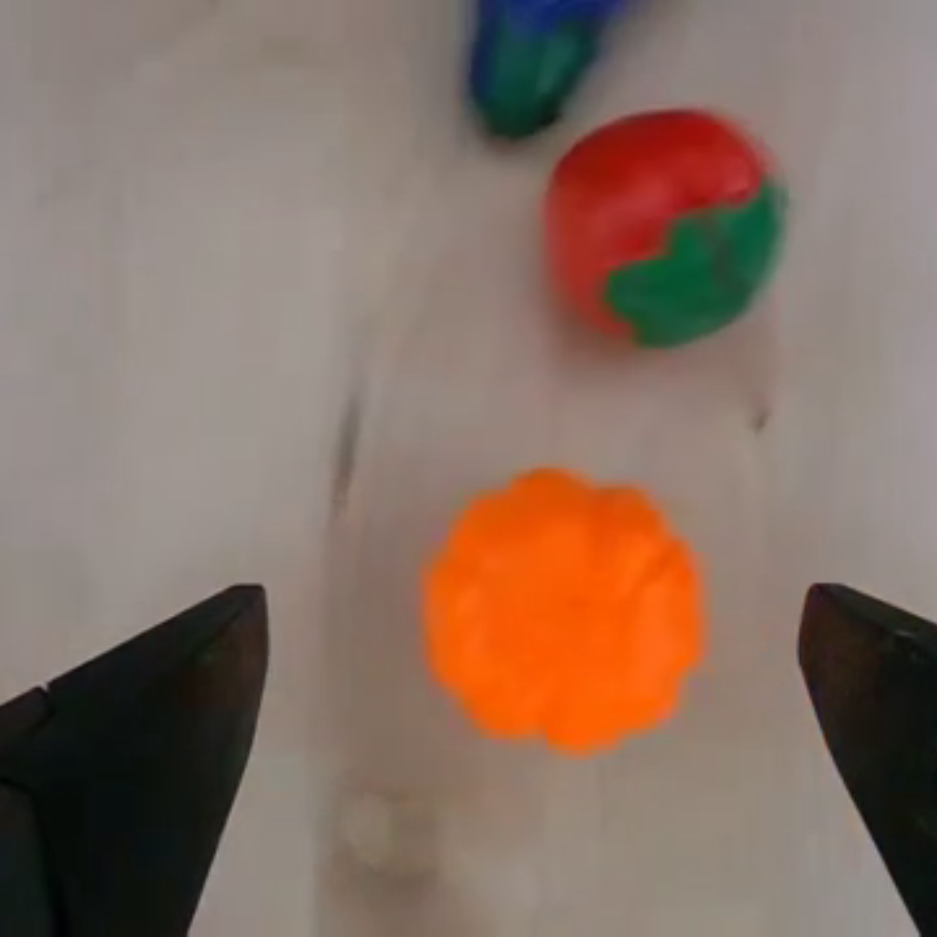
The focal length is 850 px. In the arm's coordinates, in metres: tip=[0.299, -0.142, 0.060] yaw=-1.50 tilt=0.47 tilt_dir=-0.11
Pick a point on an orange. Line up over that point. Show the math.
Orange: at (563, 607)
Where the gripper would land: (477, 612)
Error right in the picture ≈ 0.014 m
Error up in the picture ≈ 0.001 m
Picture right, in the arm's axes = (cos(yaw), sin(yaw)) = (cos(-1.50), sin(-1.50)) = (0.071, -0.997)
Picture up, in the arm's axes = (-sin(yaw), cos(yaw)) = (0.997, 0.071)
Move = error right × picture right + error up × picture up = 0.014 × (0.071, -0.997) + 0.001 × (0.997, 0.071) = (0.002, -0.014) m
New position = tip + move = (0.299, -0.142) + (0.002, -0.014) = (0.301, -0.156) m
Distance to move = √(0.002² + (-0.014)²) = 0.014 m
Already lined up (within 0.02 m)? 0.014 < 0.02, so yes
